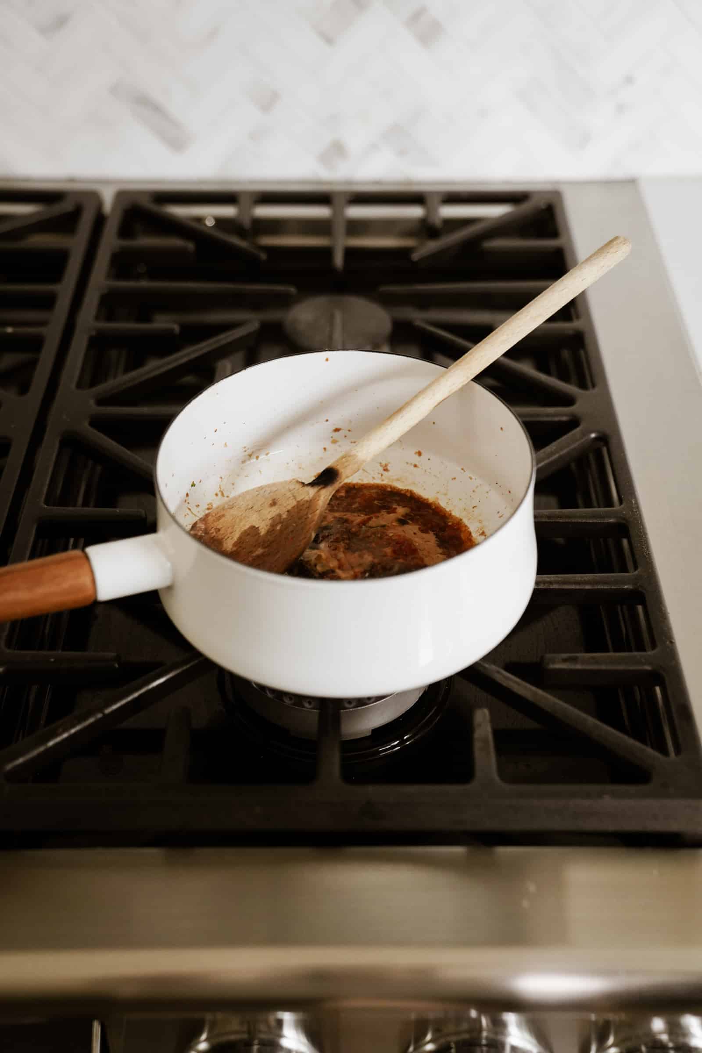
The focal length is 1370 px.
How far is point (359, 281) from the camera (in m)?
0.988
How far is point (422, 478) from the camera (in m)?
0.781
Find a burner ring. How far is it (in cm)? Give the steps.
Location: (352, 748)
Opposite edges: (237, 729), (431, 731)
Size in pixels = sqrt((431 - 237)^2 + (731 - 729)^2) = 194 px
Real size ≈ 9.6 cm
Distance = focal length * real size / size in pixels = 1370 * 9.6 / 194 = 67.8 cm
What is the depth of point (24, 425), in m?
0.814
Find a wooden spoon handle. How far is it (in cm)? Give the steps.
Location: (482, 355)
Opposite edges: (337, 475), (627, 239)
Size in pixels = sqrt((627 - 337)^2 + (475 - 239)^2) = 374 px
Real size ≈ 19.3 cm
Distance = focal length * real size / size in pixels = 1370 * 19.3 / 374 = 70.7 cm
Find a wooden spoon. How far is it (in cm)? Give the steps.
Location: (304, 506)
Opposite edges: (225, 553), (629, 243)
Size in pixels = sqrt((629 - 225)^2 + (553 - 243)^2) = 509 px
Real size ≈ 26.3 cm
Distance = focal length * real size / size in pixels = 1370 * 26.3 / 509 = 70.8 cm
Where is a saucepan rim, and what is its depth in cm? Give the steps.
Location: (359, 582)
Opposite edges: (160, 499), (529, 493)
Size in pixels = sqrt((529 - 160)^2 + (499 - 493)^2) = 369 px
Real size ≈ 15.8 cm
Distance = focal length * real size / size in pixels = 1370 * 15.8 / 369 = 58.7 cm
